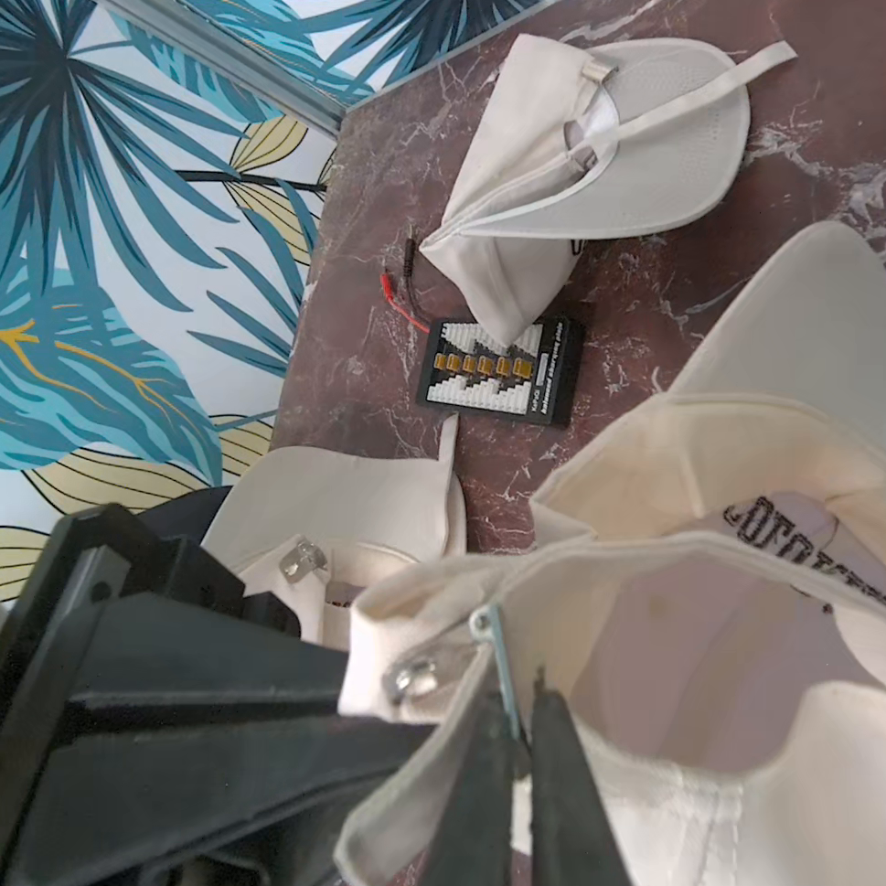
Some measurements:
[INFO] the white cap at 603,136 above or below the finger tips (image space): above
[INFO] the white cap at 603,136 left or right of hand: right
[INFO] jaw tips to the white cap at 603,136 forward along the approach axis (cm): 34.2
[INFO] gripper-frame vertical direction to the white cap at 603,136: up
